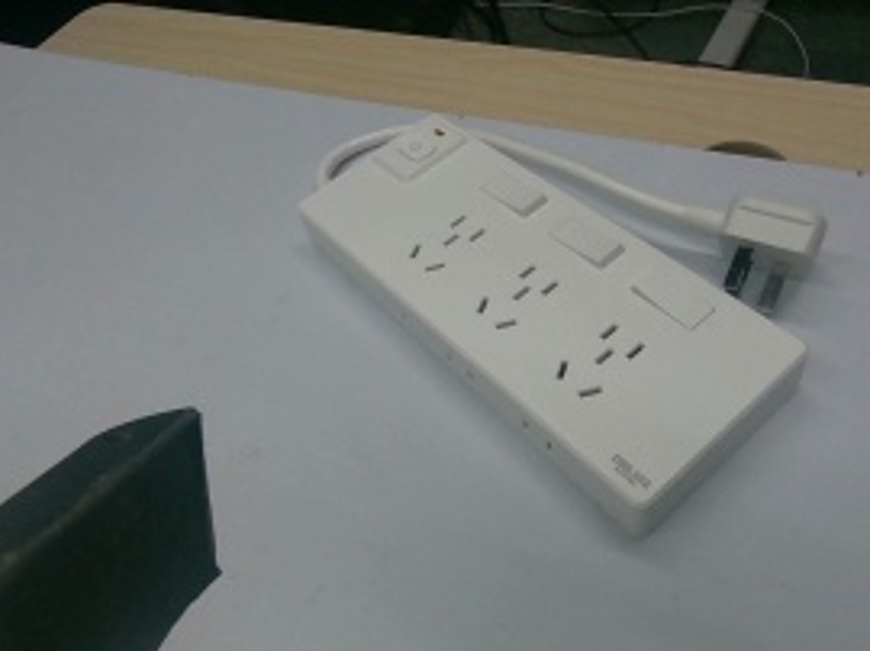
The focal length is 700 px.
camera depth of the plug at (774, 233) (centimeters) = 25.5
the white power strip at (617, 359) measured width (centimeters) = 8.6
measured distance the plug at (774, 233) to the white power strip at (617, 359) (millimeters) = 76
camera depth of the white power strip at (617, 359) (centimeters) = 24.6
